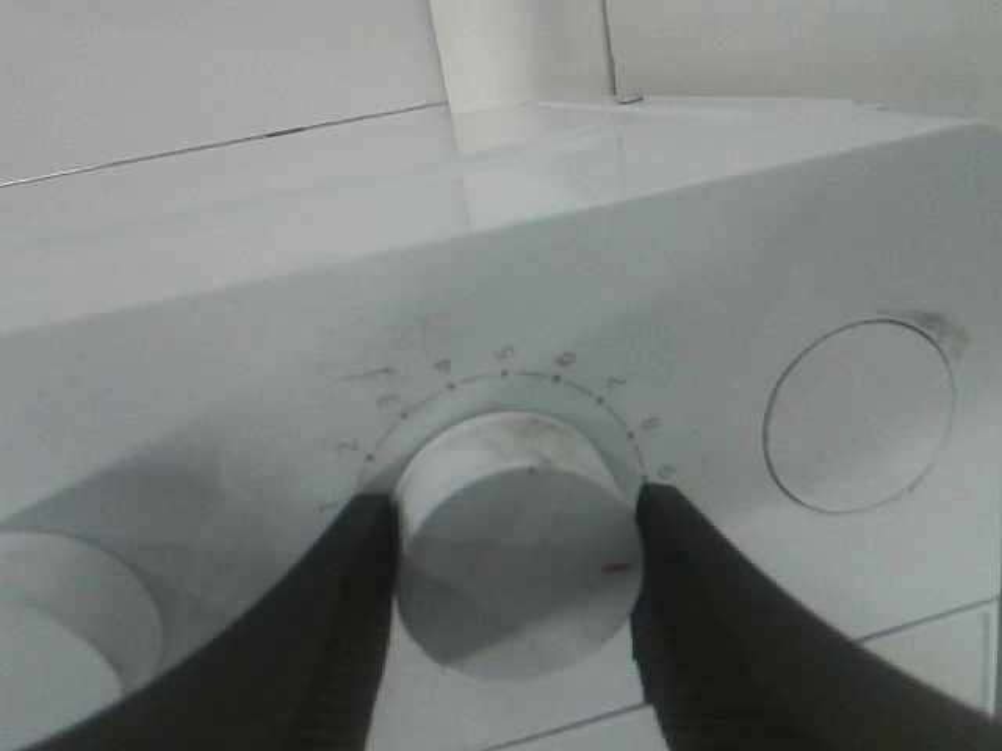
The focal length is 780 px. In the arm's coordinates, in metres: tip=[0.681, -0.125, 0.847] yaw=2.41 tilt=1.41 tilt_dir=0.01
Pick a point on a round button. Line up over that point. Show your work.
Round button: pixel (861, 407)
Where the gripper would land: (502, 549)
Error right in the image ~ -0.010 m (as if seen from straight overhead; perspective puts the point's pixel right of the landing spot)
Error up in the image ~ 0.001 m
Image right, in the arm's axes = (cos(yaw), sin(yaw)) = (cos(2.41), sin(2.41)) = (-0.744, 0.668)
Image up, in the arm's axes = (-sin(yaw), cos(yaw)) = (-0.668, -0.744)
Move = error right * image right + error up * image up = -0.010 * (-0.744, 0.668) + 0.001 * (-0.668, -0.744) = (0.007, -0.007) m
Goal = tip + move = (0.681, -0.125) + (0.007, -0.007) = (0.688, -0.132) m
Distance to move = sqrt(0.007**2 + (-0.007)**2) = 0.010 m
Lined up to begin with (within 0.02 m)? 0.010 < 0.02, so yes
